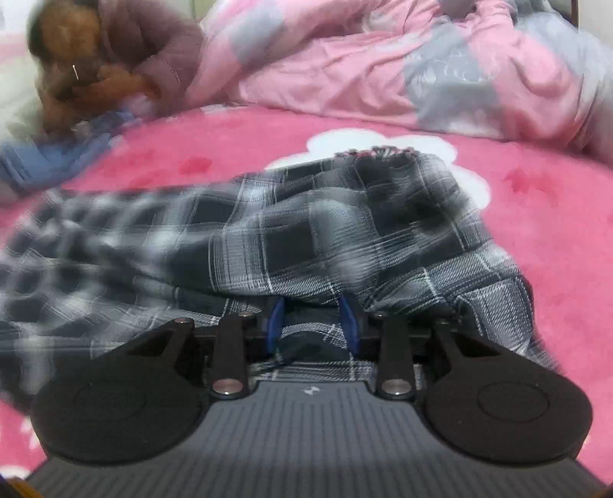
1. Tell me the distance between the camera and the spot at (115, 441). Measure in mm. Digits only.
33
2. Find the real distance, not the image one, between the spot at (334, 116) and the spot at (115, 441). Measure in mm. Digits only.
507
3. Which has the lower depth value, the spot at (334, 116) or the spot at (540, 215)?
spot at (540, 215)
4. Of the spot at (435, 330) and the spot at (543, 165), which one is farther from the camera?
spot at (543, 165)
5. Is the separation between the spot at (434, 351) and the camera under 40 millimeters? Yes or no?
no
